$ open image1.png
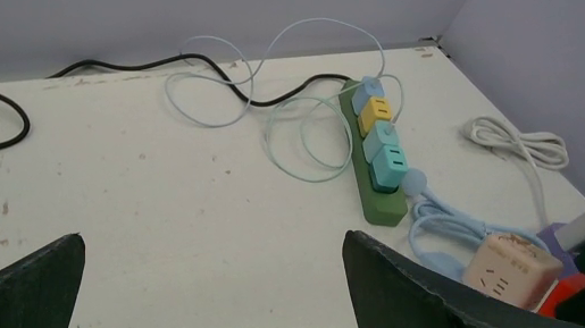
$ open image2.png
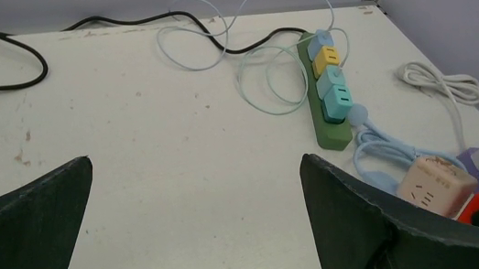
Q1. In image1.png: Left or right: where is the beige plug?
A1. right

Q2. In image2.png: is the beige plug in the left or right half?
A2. right

